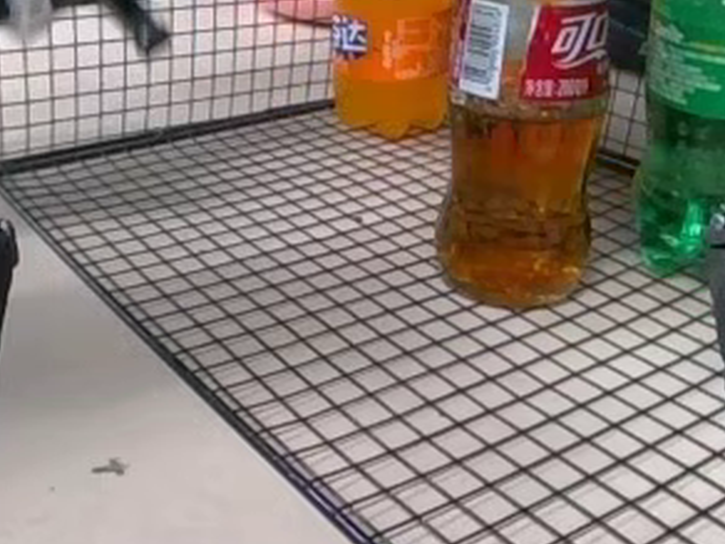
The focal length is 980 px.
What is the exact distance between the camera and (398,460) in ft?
0.913

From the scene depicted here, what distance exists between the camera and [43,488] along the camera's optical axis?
25.8cm

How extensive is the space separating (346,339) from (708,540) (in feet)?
0.411

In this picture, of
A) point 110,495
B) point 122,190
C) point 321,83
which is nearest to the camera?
point 110,495

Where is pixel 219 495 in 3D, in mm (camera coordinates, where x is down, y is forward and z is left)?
(58, 261, 38)

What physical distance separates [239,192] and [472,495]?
8.30 inches

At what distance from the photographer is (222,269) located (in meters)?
0.370

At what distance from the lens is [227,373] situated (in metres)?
0.309

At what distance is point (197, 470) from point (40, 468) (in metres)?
0.042

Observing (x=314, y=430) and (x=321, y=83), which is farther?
(x=321, y=83)

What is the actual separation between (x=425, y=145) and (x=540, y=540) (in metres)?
0.271

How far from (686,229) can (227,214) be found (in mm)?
181

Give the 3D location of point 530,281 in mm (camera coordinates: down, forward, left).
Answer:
(2, 349, -57)

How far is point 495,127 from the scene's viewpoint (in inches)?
12.96

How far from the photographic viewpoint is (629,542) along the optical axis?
0.255 meters

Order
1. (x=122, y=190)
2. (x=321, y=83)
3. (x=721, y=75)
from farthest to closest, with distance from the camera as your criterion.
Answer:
(x=321, y=83) > (x=122, y=190) > (x=721, y=75)

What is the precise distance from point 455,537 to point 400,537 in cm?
1.4

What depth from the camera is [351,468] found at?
0.273m

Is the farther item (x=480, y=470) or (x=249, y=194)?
(x=249, y=194)

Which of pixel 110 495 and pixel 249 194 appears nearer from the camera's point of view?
pixel 110 495

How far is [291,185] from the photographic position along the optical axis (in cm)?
44.5

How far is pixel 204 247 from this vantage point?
38.6cm

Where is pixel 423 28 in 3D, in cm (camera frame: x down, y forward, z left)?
(-12.0, 47.5, -3.0)
